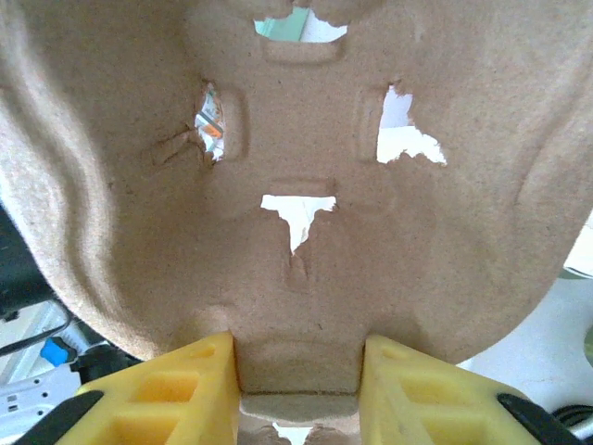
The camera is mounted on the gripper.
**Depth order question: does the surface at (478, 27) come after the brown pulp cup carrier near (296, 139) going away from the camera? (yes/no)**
No.

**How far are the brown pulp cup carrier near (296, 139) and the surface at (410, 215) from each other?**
Just about 3.6 cm.

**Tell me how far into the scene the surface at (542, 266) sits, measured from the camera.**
The camera is 7.2 cm from the surface at (542, 266).

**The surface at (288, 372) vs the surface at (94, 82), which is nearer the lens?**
The surface at (94, 82) is nearer the lens.

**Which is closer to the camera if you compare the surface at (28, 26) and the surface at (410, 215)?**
I'd say the surface at (28, 26).

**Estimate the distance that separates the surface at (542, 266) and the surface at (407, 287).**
2.8 cm

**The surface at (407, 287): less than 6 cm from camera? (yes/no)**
No.

